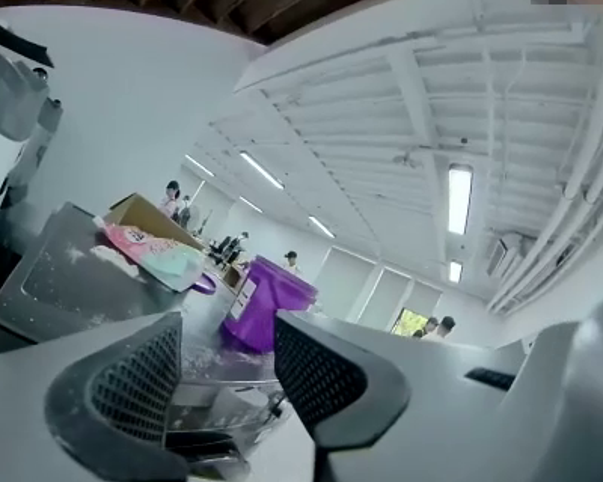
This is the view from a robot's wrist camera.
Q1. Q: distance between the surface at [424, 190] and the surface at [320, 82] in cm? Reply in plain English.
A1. Roughly 173 cm.

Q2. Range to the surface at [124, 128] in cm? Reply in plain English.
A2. It's roughly 95 cm from the lens.

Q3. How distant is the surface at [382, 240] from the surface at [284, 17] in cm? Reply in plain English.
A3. Estimated: 439 cm.

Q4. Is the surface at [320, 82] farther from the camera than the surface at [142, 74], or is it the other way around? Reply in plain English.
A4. Looks like the surface at [320, 82].

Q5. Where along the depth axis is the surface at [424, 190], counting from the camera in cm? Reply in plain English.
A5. 268 cm, roughly.

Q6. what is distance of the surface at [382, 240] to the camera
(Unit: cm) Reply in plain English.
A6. Approximately 493 cm.

